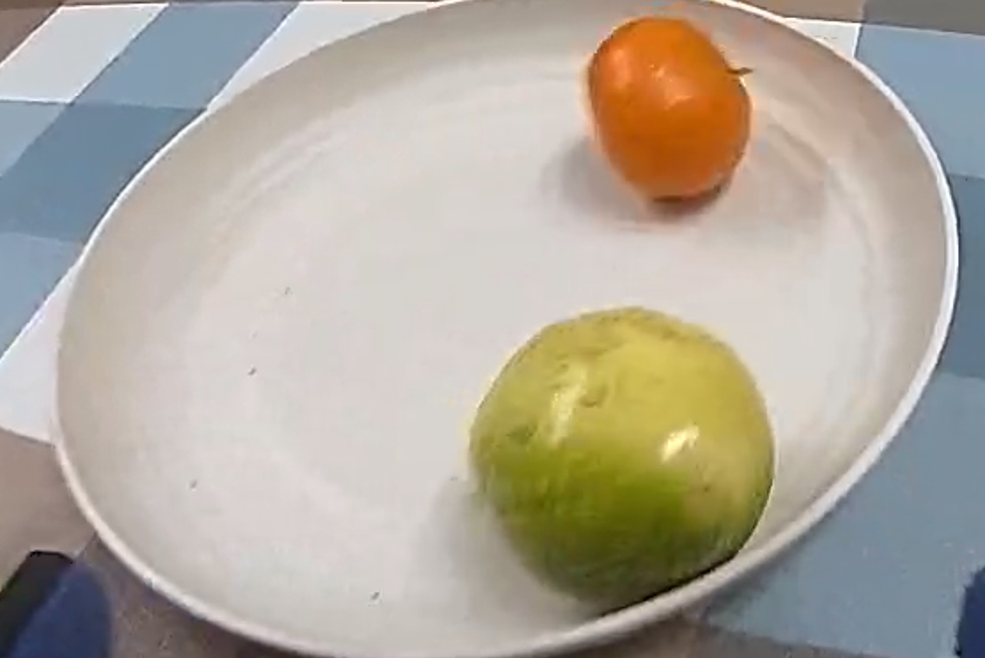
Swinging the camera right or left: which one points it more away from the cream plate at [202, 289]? right
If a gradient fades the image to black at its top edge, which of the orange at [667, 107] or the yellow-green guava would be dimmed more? the orange
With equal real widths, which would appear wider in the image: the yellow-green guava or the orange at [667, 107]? the yellow-green guava
